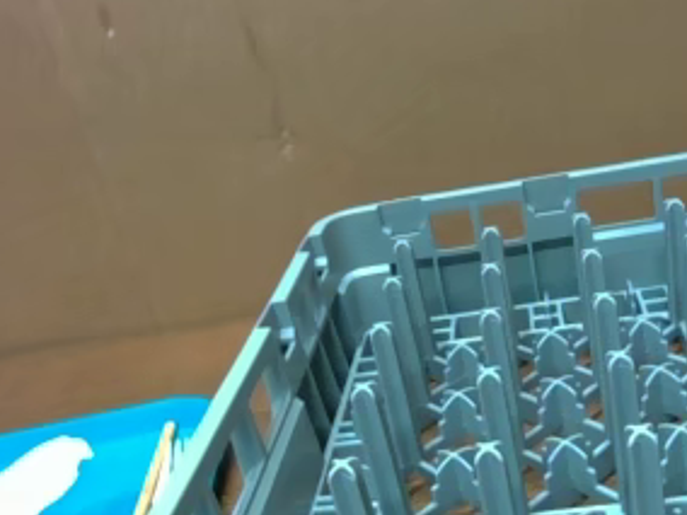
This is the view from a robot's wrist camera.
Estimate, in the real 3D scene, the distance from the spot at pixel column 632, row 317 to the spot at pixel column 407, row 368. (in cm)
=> 14.6
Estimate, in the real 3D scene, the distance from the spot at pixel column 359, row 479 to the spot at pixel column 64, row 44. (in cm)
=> 45.1
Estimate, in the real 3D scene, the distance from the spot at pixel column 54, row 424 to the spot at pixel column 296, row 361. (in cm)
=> 23.3
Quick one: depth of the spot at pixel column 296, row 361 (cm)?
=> 40.6
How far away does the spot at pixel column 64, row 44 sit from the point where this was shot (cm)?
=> 60.9
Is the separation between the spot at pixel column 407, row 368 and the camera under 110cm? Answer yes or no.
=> yes
